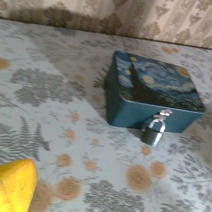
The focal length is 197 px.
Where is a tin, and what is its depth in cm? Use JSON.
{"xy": [153, 82], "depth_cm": 36.0}
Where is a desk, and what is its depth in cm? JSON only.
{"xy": [42, 85], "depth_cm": 35.3}
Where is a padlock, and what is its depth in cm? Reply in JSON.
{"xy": [151, 134], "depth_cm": 34.4}
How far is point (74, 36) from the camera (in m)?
0.491
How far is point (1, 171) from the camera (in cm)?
7.8
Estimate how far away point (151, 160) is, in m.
0.337
